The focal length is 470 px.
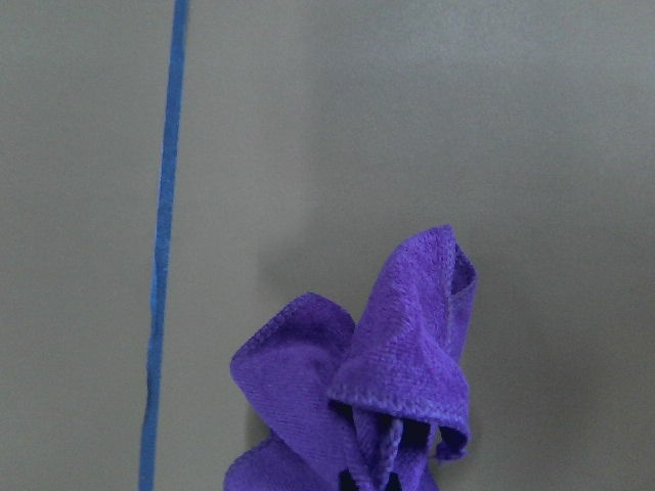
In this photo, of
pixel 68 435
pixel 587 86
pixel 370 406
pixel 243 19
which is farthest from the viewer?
pixel 68 435

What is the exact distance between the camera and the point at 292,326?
0.213 metres

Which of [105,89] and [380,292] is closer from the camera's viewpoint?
[380,292]

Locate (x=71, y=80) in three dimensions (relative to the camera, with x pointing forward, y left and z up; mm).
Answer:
(307, 168, 107)

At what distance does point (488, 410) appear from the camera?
0.259 metres

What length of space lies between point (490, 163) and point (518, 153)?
1.5 cm

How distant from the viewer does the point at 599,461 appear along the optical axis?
0.816 ft

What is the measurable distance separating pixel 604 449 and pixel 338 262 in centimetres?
17.2

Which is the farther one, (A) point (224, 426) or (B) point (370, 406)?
(A) point (224, 426)

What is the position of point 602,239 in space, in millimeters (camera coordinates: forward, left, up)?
(248, -144, 2)

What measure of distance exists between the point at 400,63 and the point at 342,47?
36mm

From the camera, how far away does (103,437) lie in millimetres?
302

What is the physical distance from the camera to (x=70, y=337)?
0.307 metres

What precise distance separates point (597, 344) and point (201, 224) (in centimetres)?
23.3

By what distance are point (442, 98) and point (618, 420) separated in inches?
7.71

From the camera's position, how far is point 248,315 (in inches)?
11.21

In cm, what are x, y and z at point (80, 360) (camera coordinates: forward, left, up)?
(30.6, 16.1, -7.6)

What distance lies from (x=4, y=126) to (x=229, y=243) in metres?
0.179

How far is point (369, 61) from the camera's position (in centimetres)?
27.1

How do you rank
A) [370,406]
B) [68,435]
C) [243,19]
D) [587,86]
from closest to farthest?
[370,406], [587,86], [243,19], [68,435]

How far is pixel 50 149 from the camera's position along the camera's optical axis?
310 mm

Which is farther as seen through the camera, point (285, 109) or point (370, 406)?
point (285, 109)

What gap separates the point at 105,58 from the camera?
30.3cm
